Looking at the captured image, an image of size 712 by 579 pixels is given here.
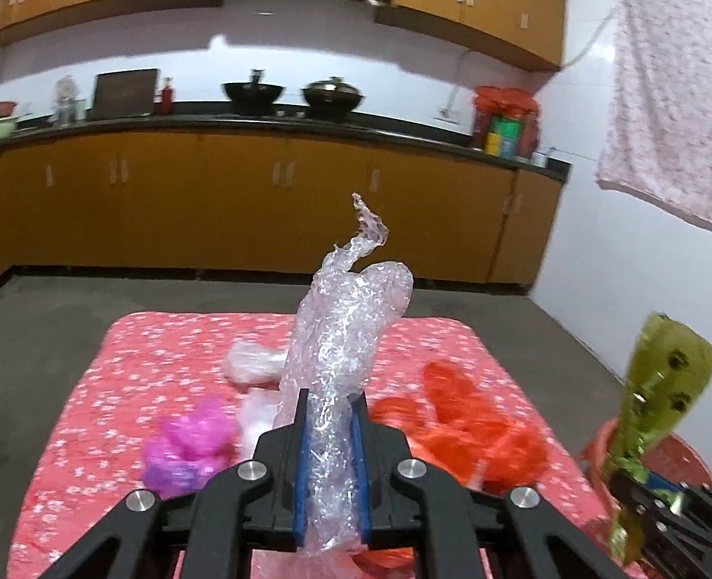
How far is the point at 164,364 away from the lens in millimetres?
384

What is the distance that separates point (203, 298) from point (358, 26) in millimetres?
1750

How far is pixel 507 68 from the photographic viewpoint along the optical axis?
1998 millimetres

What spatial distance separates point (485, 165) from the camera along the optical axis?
1690mm

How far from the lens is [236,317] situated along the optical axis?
0.505 metres

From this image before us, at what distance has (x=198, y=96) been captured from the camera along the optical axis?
5.649ft

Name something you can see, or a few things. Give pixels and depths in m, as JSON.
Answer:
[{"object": "containers", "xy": [503, 136], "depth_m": 1.863}]

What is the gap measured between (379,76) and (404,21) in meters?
0.388

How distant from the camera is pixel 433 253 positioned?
1.853m

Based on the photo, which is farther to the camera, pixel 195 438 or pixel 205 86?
pixel 205 86

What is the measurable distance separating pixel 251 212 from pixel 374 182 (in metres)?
0.572

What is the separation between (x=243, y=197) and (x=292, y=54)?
3.161 feet

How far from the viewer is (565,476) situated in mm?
308

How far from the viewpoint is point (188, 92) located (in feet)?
5.564

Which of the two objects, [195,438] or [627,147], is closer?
[195,438]

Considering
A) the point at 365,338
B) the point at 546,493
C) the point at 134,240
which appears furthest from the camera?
the point at 134,240

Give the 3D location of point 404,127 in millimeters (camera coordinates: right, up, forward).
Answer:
(305, 985, 2053)

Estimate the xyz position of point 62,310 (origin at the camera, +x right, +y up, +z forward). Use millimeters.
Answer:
(-1293, -78, 1229)
